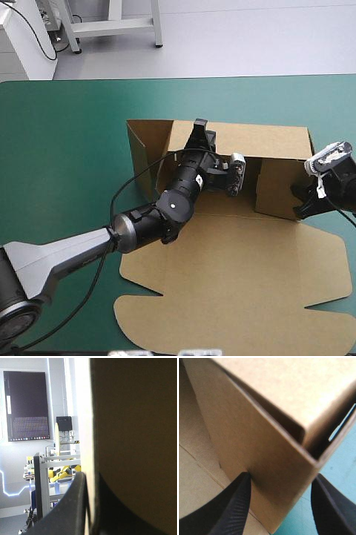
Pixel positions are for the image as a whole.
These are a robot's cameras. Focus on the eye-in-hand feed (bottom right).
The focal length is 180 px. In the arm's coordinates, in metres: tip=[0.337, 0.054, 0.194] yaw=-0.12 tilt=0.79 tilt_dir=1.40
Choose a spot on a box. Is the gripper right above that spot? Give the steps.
Box: at (272, 431)
Spot straight below the gripper: (281, 485)
Gap right in the image ≈ -0.008 m
Gap up in the image ≈ 0.008 m
Image right, in the arm's axes = (cos(yaw), sin(yaw)) = (cos(-0.12), sin(-0.12)) = (0.993, -0.120)
Image up, in the arm's axes = (-sin(yaw), cos(yaw)) = (0.120, 0.993)
Move = gap right · image right + gap up · image up = -0.008 · (0.993, -0.120) + 0.008 · (0.120, 0.993) = (-0.007, 0.009) m
Target = tip + move = (0.337, 0.054) + (-0.007, 0.009) = (0.330, 0.063) m
Length of the move = √((-0.007)² + 0.009²) = 0.011 m
Lined up (within 0.02 m)? 0.011 < 0.02, so yes
